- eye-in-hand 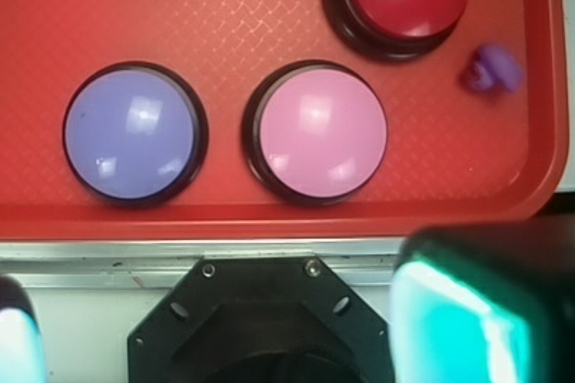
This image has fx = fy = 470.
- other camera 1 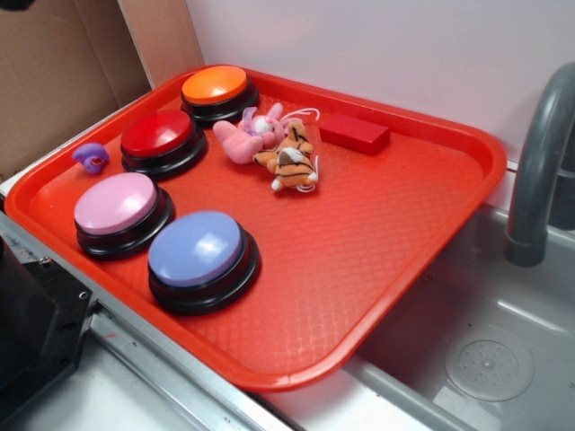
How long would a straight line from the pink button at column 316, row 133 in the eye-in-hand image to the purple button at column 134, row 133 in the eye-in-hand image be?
about 3.8 inches
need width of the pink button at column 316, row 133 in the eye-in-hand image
about 2.8 inches
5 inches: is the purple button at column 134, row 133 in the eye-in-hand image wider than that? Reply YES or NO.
NO
